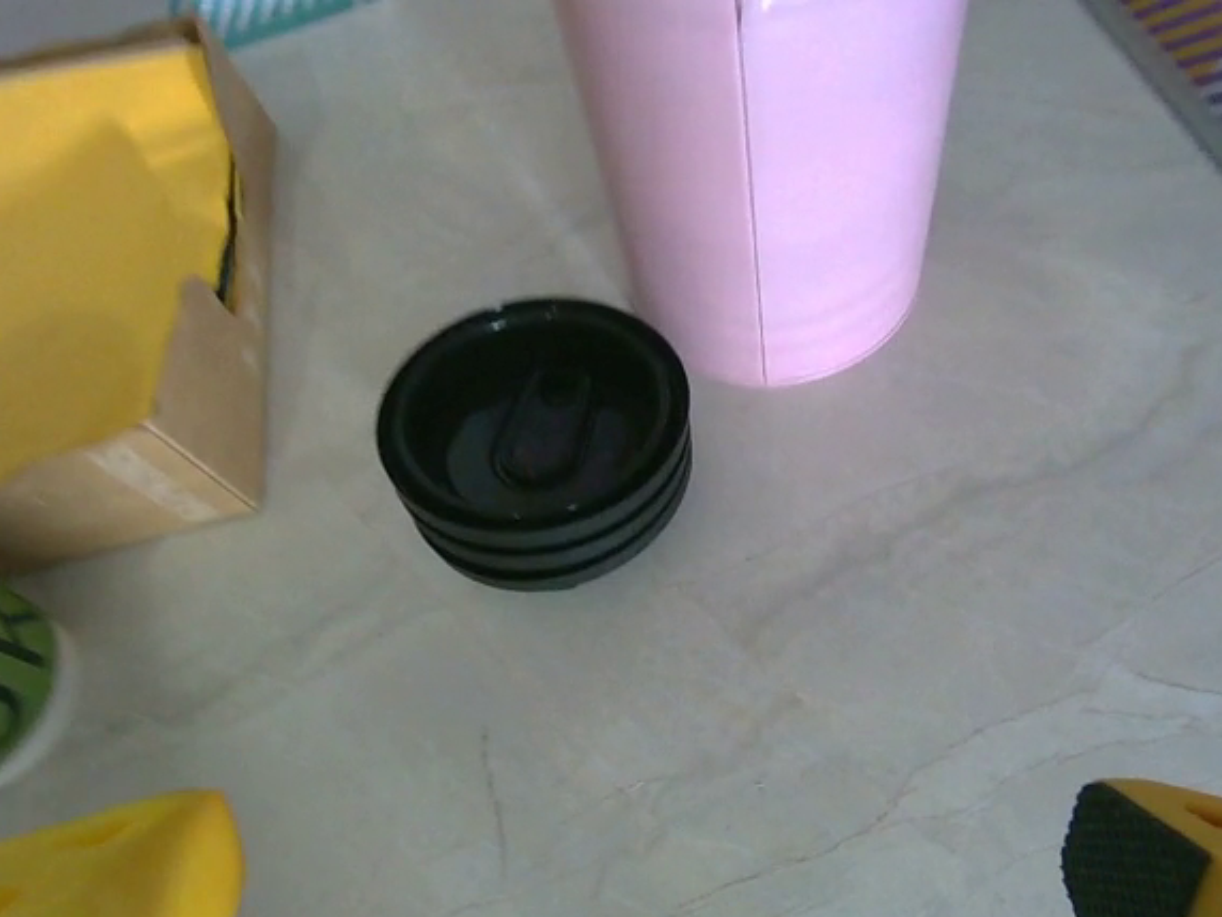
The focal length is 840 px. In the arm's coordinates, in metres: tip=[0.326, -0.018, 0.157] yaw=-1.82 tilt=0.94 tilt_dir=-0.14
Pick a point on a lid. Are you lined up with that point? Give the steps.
Lid: at (535, 439)
Spot straight below the gripper: (735, 897)
Error right in the image ≈ -0.051 m
Error up in the image ≈ 0.125 m
Image right, in the arm's axes = (cos(yaw), sin(yaw)) = (cos(-1.82), sin(-1.82)) = (-0.247, -0.969)
Image up, in the arm's axes = (-sin(yaw), cos(yaw)) = (0.969, -0.247)
Move = error right × image right + error up × image up = -0.051 × (-0.247, -0.969) + 0.125 × (0.969, -0.247) = (0.134, 0.019) m
Target = tip + move = (0.326, -0.018) + (0.134, 0.019) = (0.460, 0.001) m
Distance to move = √(0.134² + 0.019²) = 0.135 m
Lined up (within 0.02 m)? 0.135 ≥ 0.02, so no
